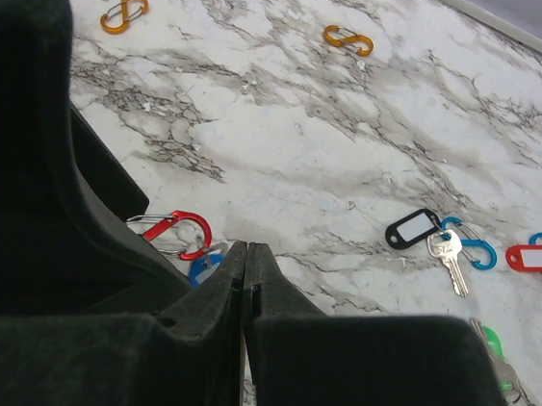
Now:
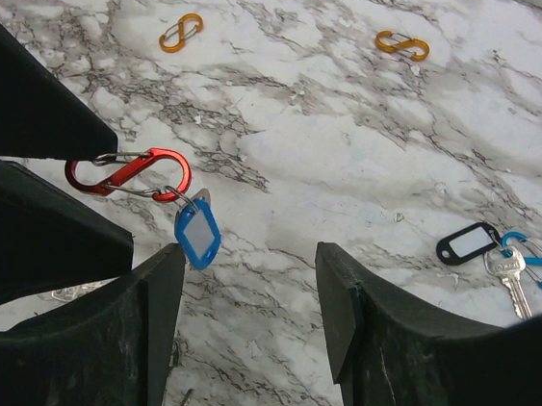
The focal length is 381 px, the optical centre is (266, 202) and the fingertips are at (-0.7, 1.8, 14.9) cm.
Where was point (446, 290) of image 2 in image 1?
[395, 272]
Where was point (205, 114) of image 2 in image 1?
[155, 102]
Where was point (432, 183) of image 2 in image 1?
[380, 172]
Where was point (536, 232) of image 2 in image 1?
[469, 217]
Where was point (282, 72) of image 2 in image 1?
[233, 61]
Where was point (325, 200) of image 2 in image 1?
[281, 190]
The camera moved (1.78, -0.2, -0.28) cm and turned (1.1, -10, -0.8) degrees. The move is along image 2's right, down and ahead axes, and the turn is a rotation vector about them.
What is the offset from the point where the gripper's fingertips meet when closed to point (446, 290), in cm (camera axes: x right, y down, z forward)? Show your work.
In image 1: (395, 272)
Lens distortion: small
Corrected for the turn = (395, 272) rotated by (-1.1, 10, 0.8) degrees = (474, 288)
Disparity in x = 474 − 446 = 28 px
Pixels from centre = 474 − 266 = 208 px
Depth = (focal length × move right − pixels from centre × move ahead) ÷ disparity = (381 × 1.78 − 208 × (-0.28)) ÷ 28 = (678.18 − (-58.24)) ÷ 28 = 736.42 ÷ 28 = 26.3 cm
Right of the camera = (x − centre x) × depth ÷ focal length = (446 − 266) × 26.3 ÷ 381 = 12.4 cm
Down from the camera = (y − centre y) × depth ÷ focal length = (290 − 202) × 26.3 ÷ 381 = 6.1 cm
From the fingertips = (right, down, depth) − fingertips = (12.4, 6.1, 26.3) − (-0.7, 1.8, 14.9) = (13.1, 4.3, 11.4) cm
Between the fingers? no
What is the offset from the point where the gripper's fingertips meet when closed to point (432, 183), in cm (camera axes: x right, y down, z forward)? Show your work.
In image 1: (380, 172)
Lens distortion: small
Corrected for the turn = (380, 172) rotated by (-1.1, 10, 0.8) degrees = (457, 180)
Disparity in x = 457 − 432 = 25 px
Pixels from centre = 457 − 266 = 191 px
Depth = (focal length × move right − pixels from centre × move ahead) ÷ disparity = (381 × 1.78 − 191 × (-0.28)) ÷ 25 = (678.18 − (-53.48)) ÷ 25 = 731.66 ÷ 25 = 29.3 cm
Right of the camera = (x − centre x) × depth ÷ focal length = (432 − 266) × 29.3 ÷ 381 = 12.8 cm
Down from the camera = (y − centre y) × depth ÷ focal length = (183 − 202) × 29.3 ÷ 381 = -1.5 cm
From the fingertips = (right, down, depth) − fingertips = (12.8, -1.5, 29.3) − (-0.7, 1.8, 14.9) = (13.5, -3.3, 14.4) cm
Between the fingers? no
